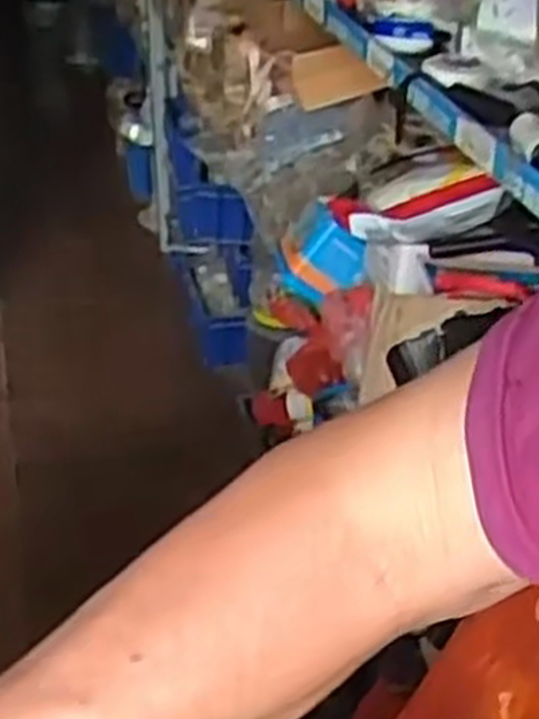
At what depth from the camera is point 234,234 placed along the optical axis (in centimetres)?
213.7

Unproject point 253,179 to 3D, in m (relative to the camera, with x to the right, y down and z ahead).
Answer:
(-0.019, -0.249, 1.565)

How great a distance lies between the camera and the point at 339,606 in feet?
1.152

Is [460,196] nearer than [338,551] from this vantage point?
No

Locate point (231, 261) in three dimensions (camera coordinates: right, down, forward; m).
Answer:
(-0.076, -0.201, 2.329)

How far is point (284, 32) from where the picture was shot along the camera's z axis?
1.812 metres

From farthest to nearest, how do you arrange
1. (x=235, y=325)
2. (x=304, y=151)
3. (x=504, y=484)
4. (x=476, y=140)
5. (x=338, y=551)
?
1. (x=235, y=325)
2. (x=304, y=151)
3. (x=476, y=140)
4. (x=338, y=551)
5. (x=504, y=484)

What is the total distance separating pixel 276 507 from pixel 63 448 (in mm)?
1693

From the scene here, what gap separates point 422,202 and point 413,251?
0.088 meters

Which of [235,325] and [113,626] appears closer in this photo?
[113,626]

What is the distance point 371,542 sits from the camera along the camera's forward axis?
13.93 inches

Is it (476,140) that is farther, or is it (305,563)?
(476,140)

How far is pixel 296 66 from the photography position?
5.185 ft

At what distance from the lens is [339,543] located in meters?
0.353

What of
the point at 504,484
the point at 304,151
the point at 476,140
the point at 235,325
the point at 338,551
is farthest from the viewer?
the point at 235,325

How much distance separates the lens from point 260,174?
1.545 meters

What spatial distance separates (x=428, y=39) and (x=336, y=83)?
0.450 meters

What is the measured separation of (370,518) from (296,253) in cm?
101.7

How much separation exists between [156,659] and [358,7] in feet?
3.495

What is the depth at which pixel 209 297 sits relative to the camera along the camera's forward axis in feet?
7.691

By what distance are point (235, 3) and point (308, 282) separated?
773 millimetres

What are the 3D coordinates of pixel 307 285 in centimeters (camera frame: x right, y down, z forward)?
(4.9, -8.9, 135.9)

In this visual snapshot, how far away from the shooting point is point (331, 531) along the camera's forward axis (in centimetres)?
35.3
